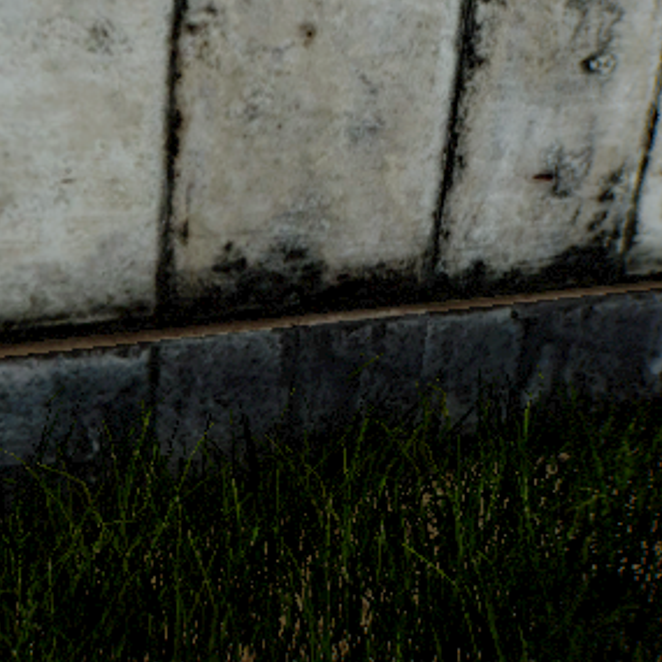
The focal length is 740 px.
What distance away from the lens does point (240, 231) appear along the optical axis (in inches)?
105

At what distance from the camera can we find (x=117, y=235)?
2390mm

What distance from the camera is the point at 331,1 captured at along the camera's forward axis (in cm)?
257

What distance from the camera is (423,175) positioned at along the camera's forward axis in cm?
308

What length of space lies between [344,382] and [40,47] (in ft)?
5.79

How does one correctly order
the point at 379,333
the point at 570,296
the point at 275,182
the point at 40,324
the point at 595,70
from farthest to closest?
the point at 570,296, the point at 595,70, the point at 379,333, the point at 275,182, the point at 40,324

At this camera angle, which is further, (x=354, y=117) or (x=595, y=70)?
(x=595, y=70)

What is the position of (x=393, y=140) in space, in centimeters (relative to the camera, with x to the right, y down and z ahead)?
(23, -75, 293)

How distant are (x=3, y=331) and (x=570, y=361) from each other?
2751 mm

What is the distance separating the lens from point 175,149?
241cm

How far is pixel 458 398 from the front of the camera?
3567 mm

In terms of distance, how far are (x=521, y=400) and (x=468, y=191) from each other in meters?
1.12

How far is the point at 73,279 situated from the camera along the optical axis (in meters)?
2.35

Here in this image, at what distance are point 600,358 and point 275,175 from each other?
2169mm

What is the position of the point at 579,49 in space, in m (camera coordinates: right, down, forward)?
(1.04, -1.23, 3.35)

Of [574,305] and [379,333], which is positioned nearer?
[379,333]

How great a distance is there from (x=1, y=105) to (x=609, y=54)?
2.67 meters

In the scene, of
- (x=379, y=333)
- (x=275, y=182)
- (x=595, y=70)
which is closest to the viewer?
(x=275, y=182)

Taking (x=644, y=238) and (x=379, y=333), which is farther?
(x=644, y=238)

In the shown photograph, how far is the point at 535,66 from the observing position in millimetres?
3235

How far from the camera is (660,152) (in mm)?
3887

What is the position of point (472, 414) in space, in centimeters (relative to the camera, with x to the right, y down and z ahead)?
(61, 36, 366)

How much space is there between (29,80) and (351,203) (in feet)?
4.34
